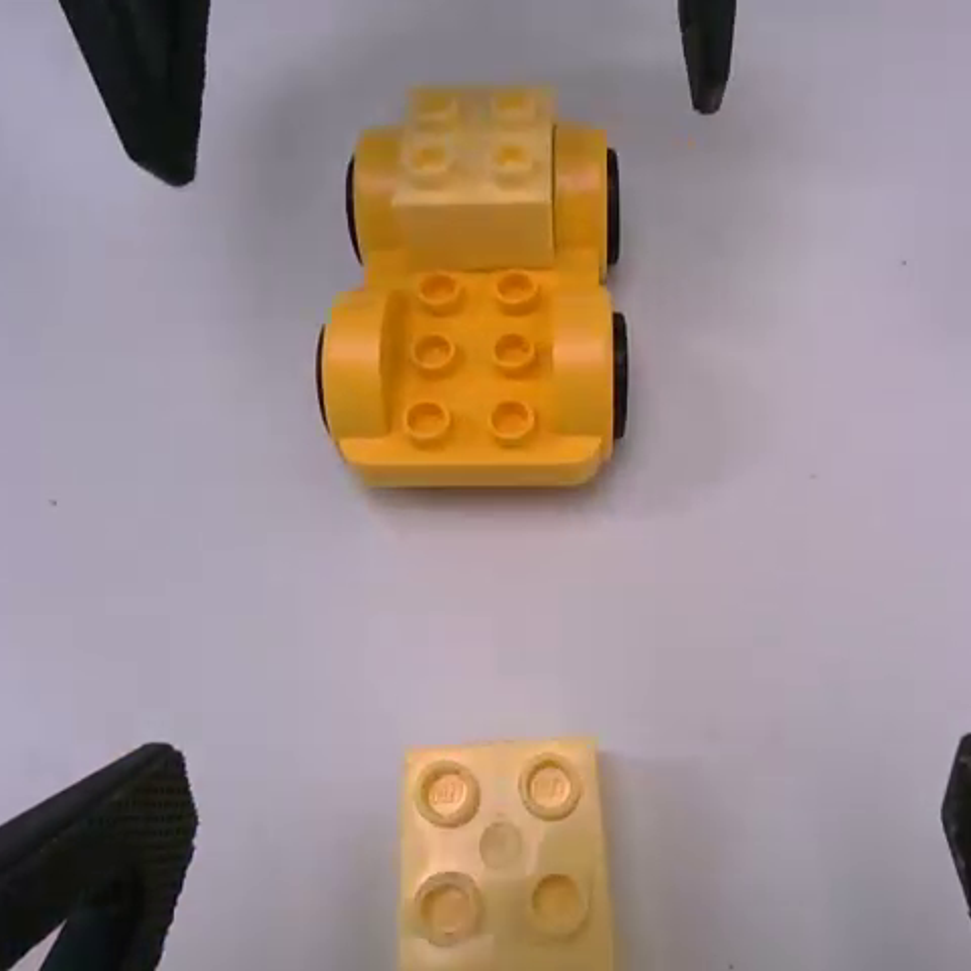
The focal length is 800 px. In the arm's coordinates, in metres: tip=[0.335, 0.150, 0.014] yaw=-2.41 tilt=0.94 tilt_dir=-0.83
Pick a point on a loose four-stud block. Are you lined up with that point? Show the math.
Loose four-stud block: at (504, 862)
Going straight down, the gripper lands at: (569, 814)
Gap right in the picture ≈ -0.010 m
Gap up in the picture ≈ -0.007 m
Picture right, in the arm's axes = (cos(yaw), sin(yaw)) = (cos(-2.41), sin(-2.41)) = (-0.744, -0.668)
Picture up, in the arm's axes = (-sin(yaw), cos(yaw)) = (0.668, -0.744)
Move = gap right * picture right + gap up * picture up = -0.010 * (-0.744, -0.668) + (-0.007) * (0.668, -0.744) = (0.003, 0.012) m
Target = tip + move = (0.335, 0.150) + (0.003, 0.012) = (0.338, 0.162) m
Distance to move = sqrt(0.003^2 + 0.012^2) = 0.012 m
Lined up (within 0.02 m)? 0.012 < 0.02, so yes
